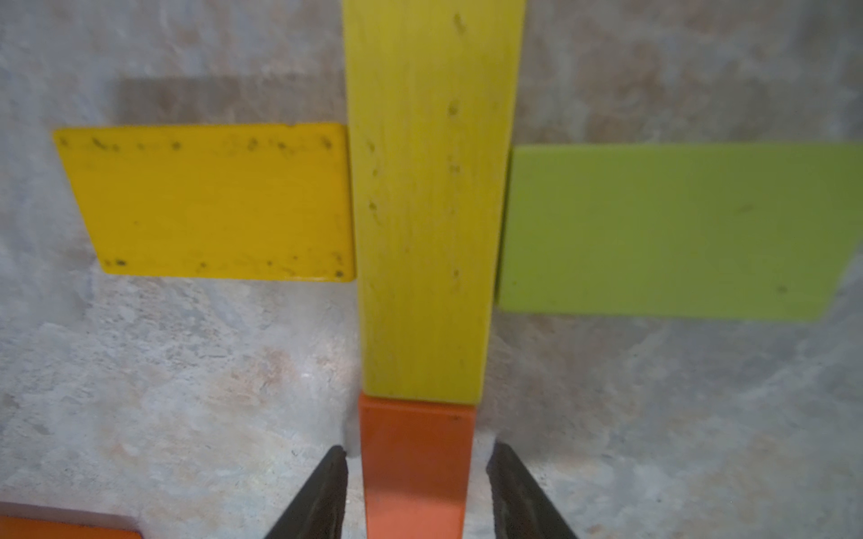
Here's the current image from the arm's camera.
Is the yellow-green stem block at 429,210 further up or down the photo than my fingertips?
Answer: Up.
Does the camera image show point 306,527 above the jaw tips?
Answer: No.
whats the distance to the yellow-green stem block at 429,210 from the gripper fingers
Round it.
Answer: Roughly 0.07 metres.
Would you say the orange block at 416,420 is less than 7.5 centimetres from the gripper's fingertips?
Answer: yes
